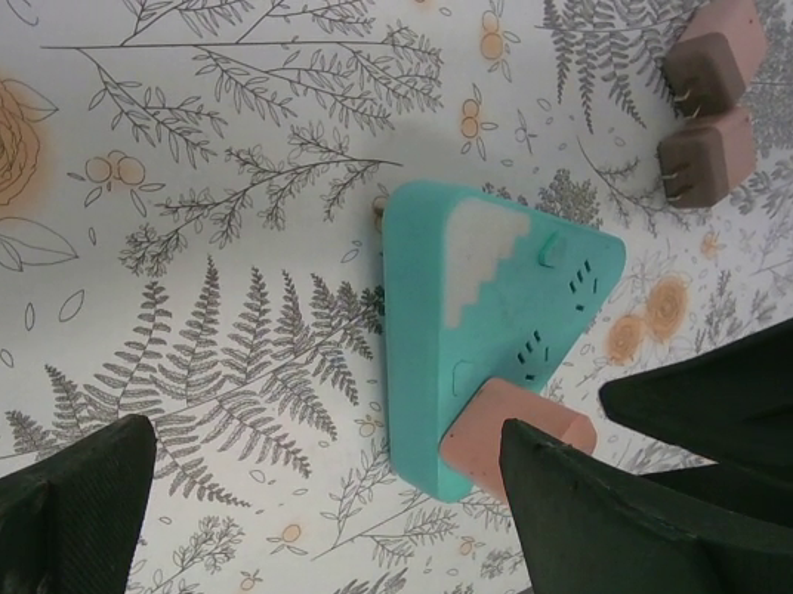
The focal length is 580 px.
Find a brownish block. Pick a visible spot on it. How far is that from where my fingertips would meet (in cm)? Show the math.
Where the fingertips would meet: at (324, 429), depth ≈ 14.9 cm
Brownish block: at (707, 155), depth ≈ 30.4 cm
Ahead = object depth - fingertip depth = 30.4 - 14.9 = 15.5 cm
Right of the fingertips ≈ 20.5 cm
Down from the fingertips ≈ -12.5 cm
Distance = √(ahead² + right² + down²) = √(15.5² + 20.5² + (-12.5)²) = 28.6 cm
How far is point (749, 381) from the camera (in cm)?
16.6
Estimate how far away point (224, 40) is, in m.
0.203
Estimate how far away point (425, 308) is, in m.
0.218
